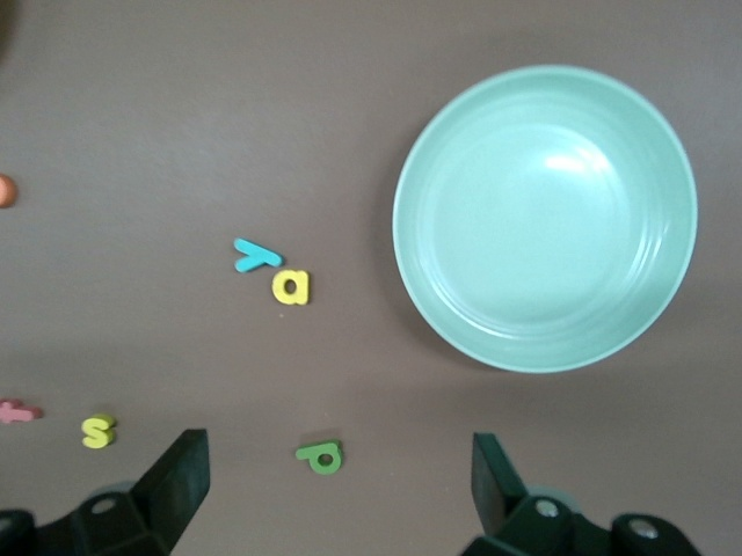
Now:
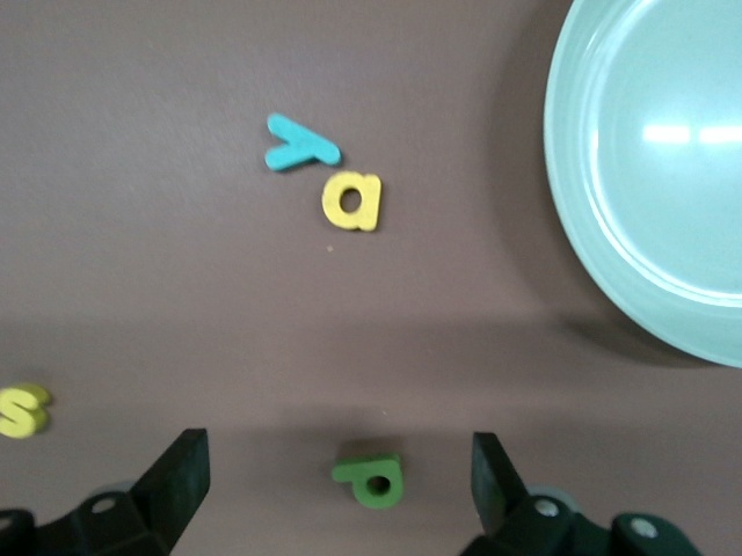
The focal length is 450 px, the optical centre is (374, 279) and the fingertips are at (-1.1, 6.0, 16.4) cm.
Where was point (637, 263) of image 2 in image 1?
[463, 310]
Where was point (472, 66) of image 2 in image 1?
[357, 199]
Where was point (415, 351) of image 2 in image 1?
[341, 374]
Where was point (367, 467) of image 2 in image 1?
[317, 448]
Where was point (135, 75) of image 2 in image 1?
[149, 219]
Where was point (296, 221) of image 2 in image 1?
[258, 301]
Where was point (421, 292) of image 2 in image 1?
[340, 338]
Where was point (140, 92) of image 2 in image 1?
[153, 229]
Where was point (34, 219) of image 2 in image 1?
[94, 309]
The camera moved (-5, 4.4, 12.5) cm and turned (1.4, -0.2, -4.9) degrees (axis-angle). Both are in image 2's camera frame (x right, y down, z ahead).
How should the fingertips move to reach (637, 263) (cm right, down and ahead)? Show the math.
Same point in image 1: (463, 310)
Lens distortion: small
Corrected for the turn = (463, 310) rotated by (-1.4, 0.2, 4.9) degrees = (461, 329)
Parallax in x = 461 − 637 = -176 px
Pixels from centre = 461 − 374 = 87 px
Depth = (focal length × move right − pixels from centre × move ahead) ÷ parallax = (450 × (-5) − 87 × 12.5) ÷ (-176) = (-2250 − 1087.5) ÷ (-176) = -3337.5 ÷ (-176) = 19.0 cm
Right of the camera = (x − centre x) × depth ÷ focal length = (637 − 374) × 19.0 ÷ 450 = 11.1 cm
Down from the camera = (y − centre y) × depth ÷ focal length = (263 − 279) × 19.0 ÷ 450 = -0.7 cm
Offset = (right, down, depth) − fingertips = (11.1, -0.7, 19.0) − (-1.1, 6.0, 16.4) = (12.2, -6.7, 2.6) cm
Between the fingers? no
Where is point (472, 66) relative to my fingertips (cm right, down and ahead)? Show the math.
Same point in image 1: (357, 199)
Lens distortion: small
Corrected for the turn = (357, 199) rotated by (-1.4, 0.2, 4.9) degrees = (365, 209)
Parallax in y = 209 − 66 = 143 px
Pixels from centre = 209 − 279 = -70 px
Depth = (focal length × move down − pixels from centre × move ahead) ÷ parallax = (450 × 4.4 − (-70) × 12.5) ÷ 143 = (1980 − (-875)) ÷ 143 = 2855 ÷ 143 = 20.0 cm
Right of the camera = (x − centre x) × depth ÷ focal length = (472 − 374) × 20.0 ÷ 450 = 4.4 cm
Down from the camera = (y − centre y) × depth ÷ focal length = (66 − 279) × 20.0 ÷ 450 = -9.5 cm
Offset = (right, down, depth) − fingertips = (4.4, -9.5, 20.0) − (-1.1, 6.0, 16.4) = (5.5, -15.5, 3.6) cm
Between the fingers? no
